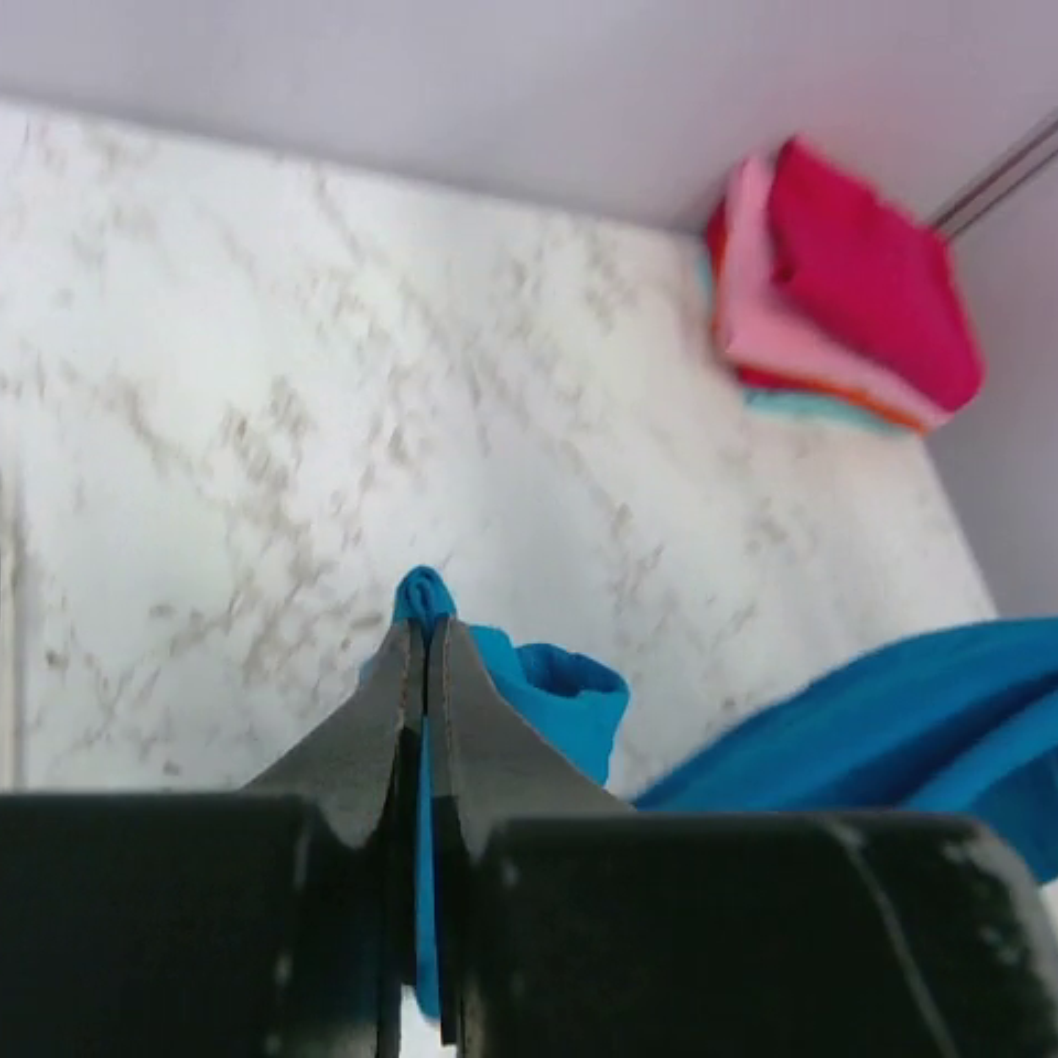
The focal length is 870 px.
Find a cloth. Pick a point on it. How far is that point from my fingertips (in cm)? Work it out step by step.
Where the fingertips would meet: pixel (427, 640), depth: about 14.9 cm
Cloth: pixel (858, 265), depth: about 74.9 cm
Forward = object depth - fingertip depth = 74.9 - 14.9 = 60.0 cm
Right of the fingertips: about 37.0 cm
Down from the fingertips: about -25.2 cm
Straight-line distance = sqrt(forward^2 + right^2 + down^2) = sqrt(60.0^2 + 37.0^2 + (-25.2)^2) = 74.9 cm
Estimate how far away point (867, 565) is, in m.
0.76
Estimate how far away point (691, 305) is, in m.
0.83
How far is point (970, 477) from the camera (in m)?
0.90
